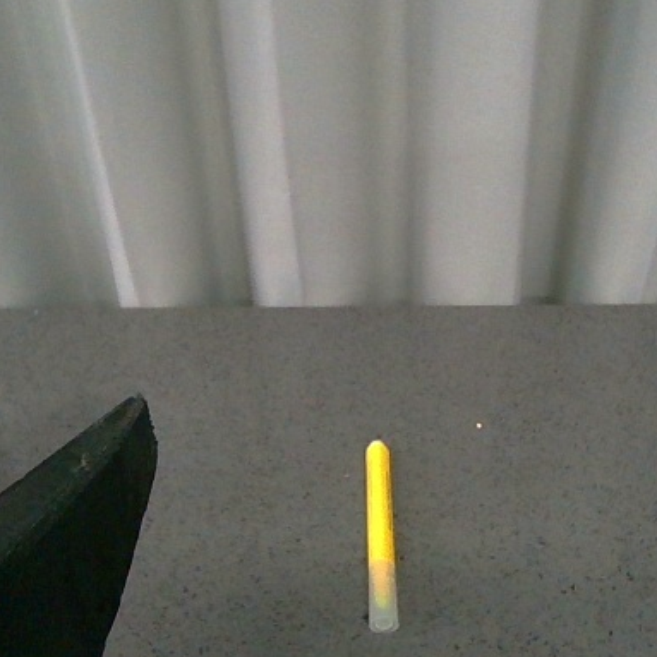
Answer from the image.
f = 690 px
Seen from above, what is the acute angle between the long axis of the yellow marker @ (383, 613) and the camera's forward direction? 5°
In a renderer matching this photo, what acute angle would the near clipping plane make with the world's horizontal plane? 56°
